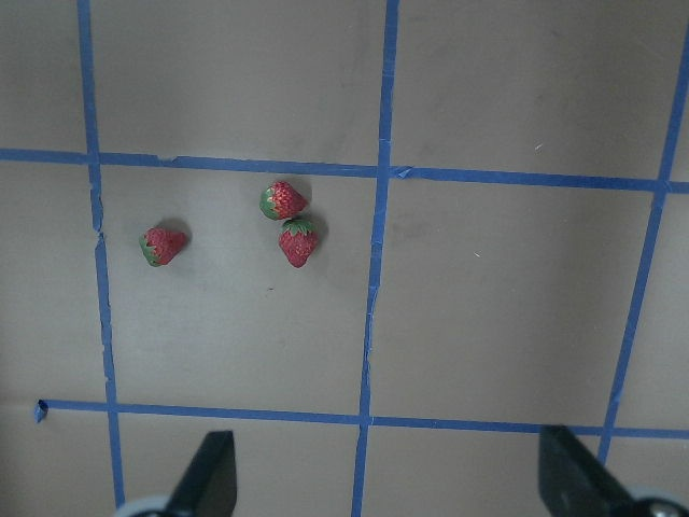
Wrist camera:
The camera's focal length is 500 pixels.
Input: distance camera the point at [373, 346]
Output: It's about 462 millimetres away.
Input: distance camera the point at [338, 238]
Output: It's about 436 millimetres away.
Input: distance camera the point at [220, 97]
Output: It's about 405 millimetres away.
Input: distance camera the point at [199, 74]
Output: It's about 401 millimetres away.
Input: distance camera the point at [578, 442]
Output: It's about 133 millimetres away.
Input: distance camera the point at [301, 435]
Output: It's about 487 millimetres away.
